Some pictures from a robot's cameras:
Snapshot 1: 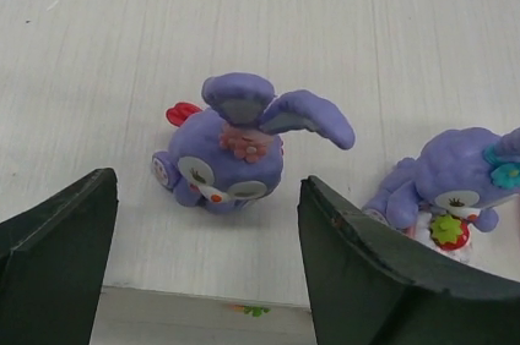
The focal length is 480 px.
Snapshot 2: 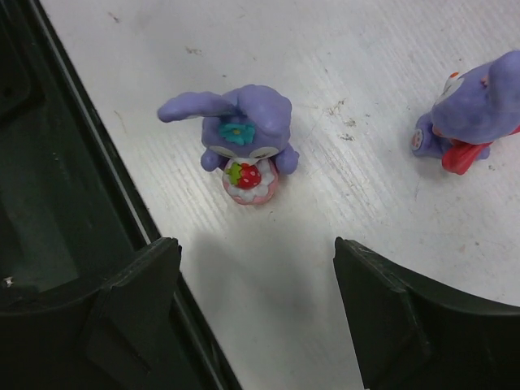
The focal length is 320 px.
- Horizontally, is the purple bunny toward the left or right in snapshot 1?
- Right
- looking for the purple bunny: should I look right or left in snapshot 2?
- Right
